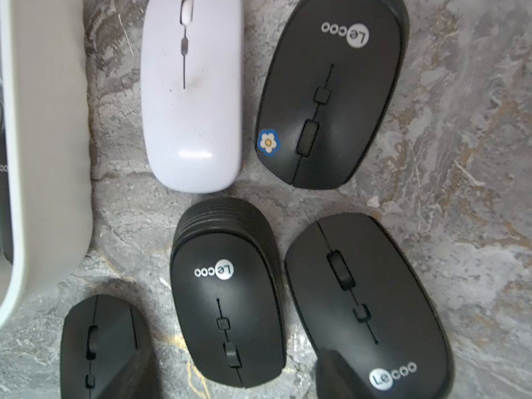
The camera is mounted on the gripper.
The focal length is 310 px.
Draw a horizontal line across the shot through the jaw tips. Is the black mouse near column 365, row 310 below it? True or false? False
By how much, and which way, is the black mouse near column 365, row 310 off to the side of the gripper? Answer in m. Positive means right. +0.058
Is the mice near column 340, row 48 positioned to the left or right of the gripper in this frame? right
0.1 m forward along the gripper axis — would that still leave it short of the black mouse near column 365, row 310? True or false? False
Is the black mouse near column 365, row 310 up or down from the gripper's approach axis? down
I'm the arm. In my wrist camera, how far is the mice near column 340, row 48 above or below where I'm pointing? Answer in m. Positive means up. +0.078
